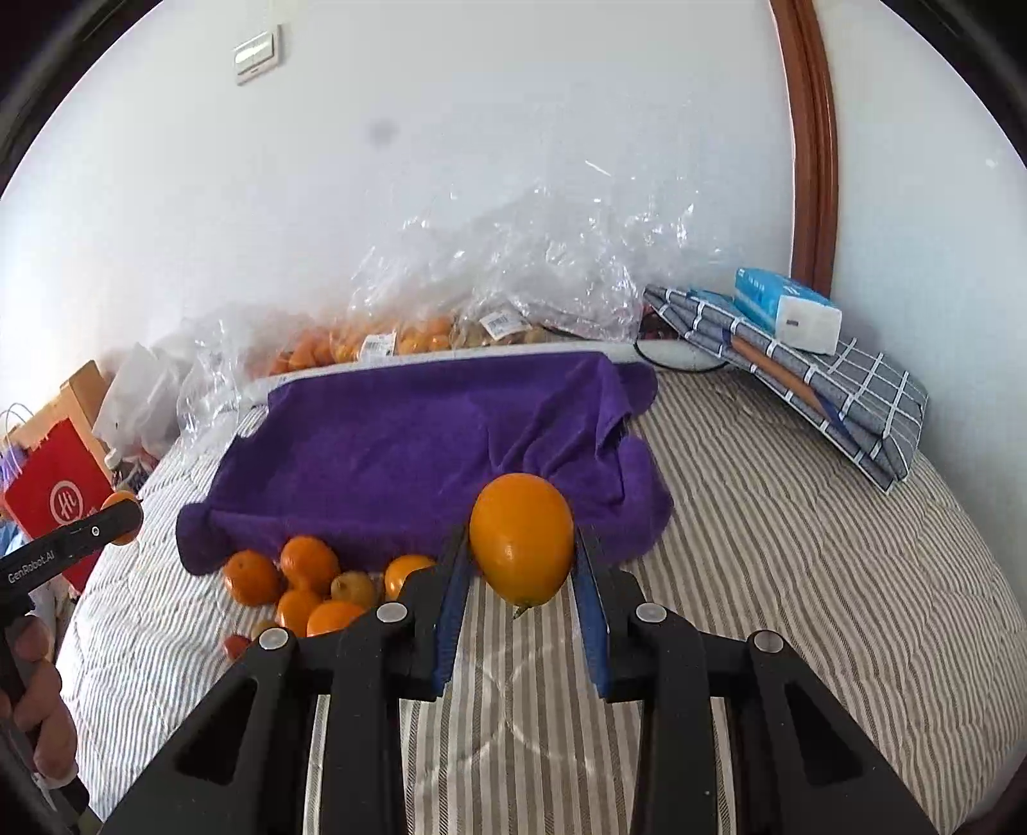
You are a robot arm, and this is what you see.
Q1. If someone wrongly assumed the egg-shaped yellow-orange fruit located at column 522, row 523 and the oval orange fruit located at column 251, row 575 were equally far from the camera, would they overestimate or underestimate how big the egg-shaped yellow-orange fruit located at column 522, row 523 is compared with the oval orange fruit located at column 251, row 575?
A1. Overestimate

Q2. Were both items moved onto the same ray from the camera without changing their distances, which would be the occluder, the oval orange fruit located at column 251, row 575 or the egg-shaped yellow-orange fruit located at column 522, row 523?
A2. The egg-shaped yellow-orange fruit

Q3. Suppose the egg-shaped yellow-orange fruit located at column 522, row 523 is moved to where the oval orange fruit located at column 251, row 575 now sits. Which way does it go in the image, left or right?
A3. Left

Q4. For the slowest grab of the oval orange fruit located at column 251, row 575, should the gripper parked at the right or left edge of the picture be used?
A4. Right

